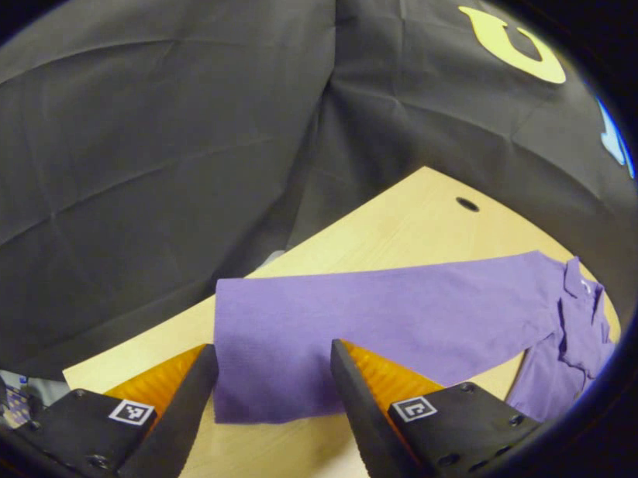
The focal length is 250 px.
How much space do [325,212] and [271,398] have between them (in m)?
0.927

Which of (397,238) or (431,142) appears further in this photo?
(431,142)

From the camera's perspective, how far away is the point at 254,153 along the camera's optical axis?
0.724 m

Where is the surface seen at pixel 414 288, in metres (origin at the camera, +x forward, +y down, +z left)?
(0.246, 0.058, -0.103)

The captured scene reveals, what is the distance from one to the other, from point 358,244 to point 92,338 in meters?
0.830

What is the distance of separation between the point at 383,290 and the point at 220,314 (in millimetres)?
157

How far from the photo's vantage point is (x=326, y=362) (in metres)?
0.167

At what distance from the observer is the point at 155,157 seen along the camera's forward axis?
0.469 m

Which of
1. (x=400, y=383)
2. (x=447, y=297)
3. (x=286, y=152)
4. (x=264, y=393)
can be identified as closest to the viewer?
(x=400, y=383)

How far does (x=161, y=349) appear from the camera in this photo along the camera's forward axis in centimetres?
15.3

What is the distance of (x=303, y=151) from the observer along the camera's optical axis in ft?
3.004

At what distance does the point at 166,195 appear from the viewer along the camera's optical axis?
1.784 ft

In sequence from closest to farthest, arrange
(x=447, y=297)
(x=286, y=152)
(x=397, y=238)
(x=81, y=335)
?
(x=447, y=297) → (x=397, y=238) → (x=81, y=335) → (x=286, y=152)

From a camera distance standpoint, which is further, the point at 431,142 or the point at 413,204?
the point at 431,142

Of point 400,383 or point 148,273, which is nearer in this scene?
point 400,383

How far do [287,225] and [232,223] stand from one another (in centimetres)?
31.1

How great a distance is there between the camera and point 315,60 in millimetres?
710

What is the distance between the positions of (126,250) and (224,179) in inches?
14.54

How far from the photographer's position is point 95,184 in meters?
0.365

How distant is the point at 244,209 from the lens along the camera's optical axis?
2.649 feet

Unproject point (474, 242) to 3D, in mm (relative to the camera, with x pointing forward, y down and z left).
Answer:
(363, 6, -267)

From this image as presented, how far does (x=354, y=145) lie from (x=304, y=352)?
31.73 inches

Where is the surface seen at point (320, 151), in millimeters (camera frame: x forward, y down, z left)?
(907, -383, -16)
